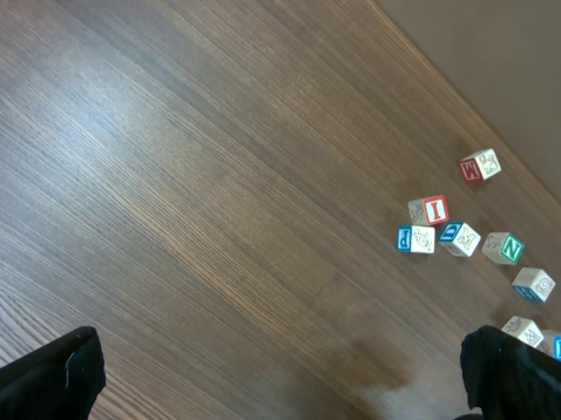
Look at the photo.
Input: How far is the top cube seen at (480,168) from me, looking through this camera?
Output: 459 mm
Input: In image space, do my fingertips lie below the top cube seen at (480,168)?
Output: Yes
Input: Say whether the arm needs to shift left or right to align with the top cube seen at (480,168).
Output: Right
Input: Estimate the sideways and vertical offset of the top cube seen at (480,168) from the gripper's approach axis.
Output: 231 mm right; 83 mm down
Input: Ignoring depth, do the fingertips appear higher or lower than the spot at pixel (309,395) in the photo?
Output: Higher
